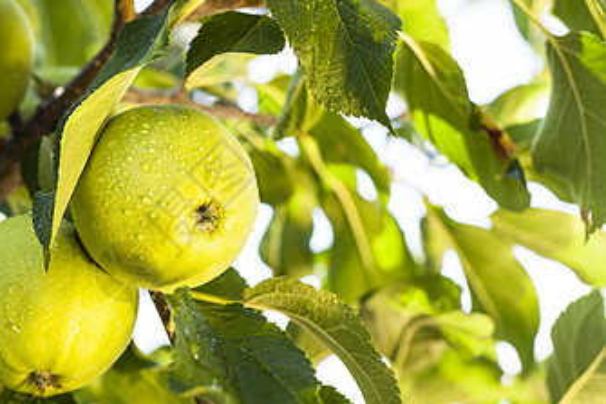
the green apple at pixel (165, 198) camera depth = 46.5 centimetres
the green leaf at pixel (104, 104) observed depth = 45.7 centimetres
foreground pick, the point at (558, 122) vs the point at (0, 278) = the point at (0, 278)
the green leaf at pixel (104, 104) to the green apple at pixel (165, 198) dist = 4.2 centimetres
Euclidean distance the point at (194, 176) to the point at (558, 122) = 26.5 centimetres
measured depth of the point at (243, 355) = 45.0 centimetres
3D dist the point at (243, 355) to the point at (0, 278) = 11.0 centimetres
